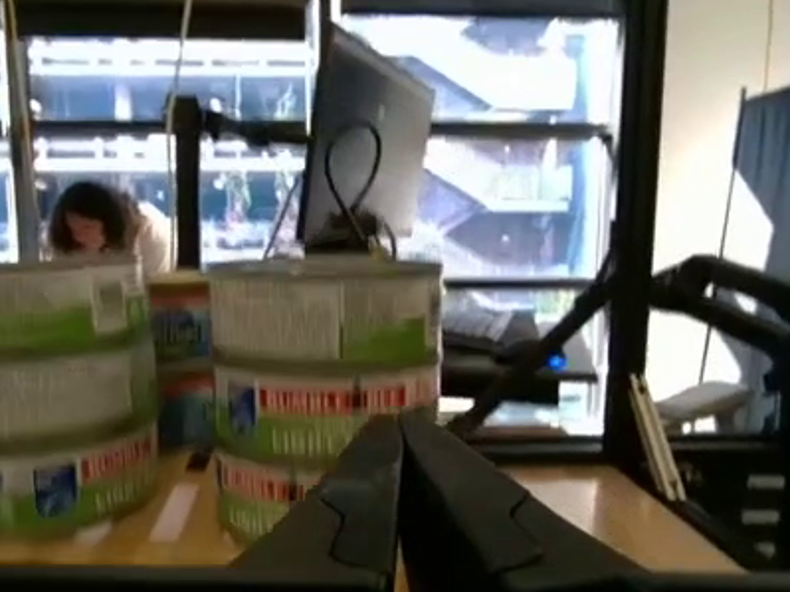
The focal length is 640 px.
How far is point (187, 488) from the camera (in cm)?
26.7
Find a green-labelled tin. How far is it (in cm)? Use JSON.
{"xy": [40, 495], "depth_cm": 21.6}
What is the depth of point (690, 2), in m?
2.991
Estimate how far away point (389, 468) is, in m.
0.081
